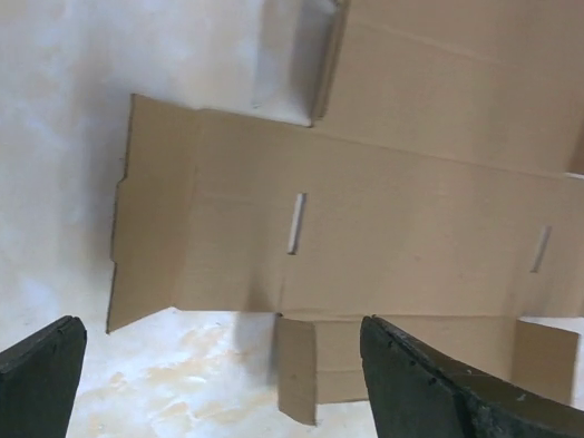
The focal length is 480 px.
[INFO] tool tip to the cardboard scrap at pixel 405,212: 149 millimeters.
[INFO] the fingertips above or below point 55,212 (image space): Below.
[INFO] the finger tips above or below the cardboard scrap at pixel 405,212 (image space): Below.
